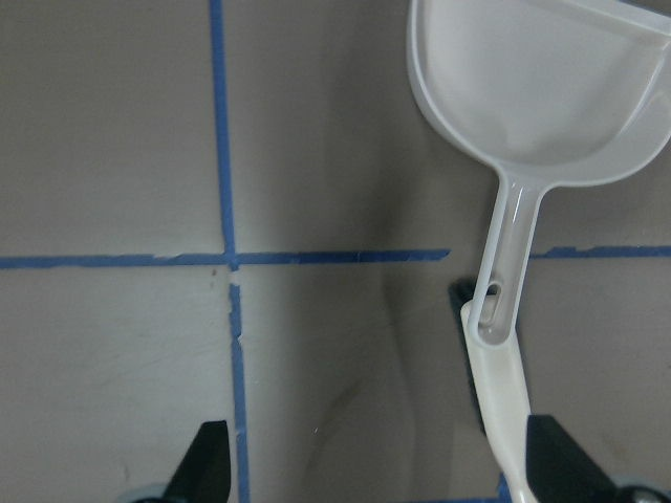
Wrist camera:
the surface at (645, 442) vs the surface at (87, 112) nearer: The surface at (87, 112).
the surface at (57, 405) camera distance: 416 millimetres.
range the surface at (309, 488) to the surface at (57, 405): 232 millimetres.
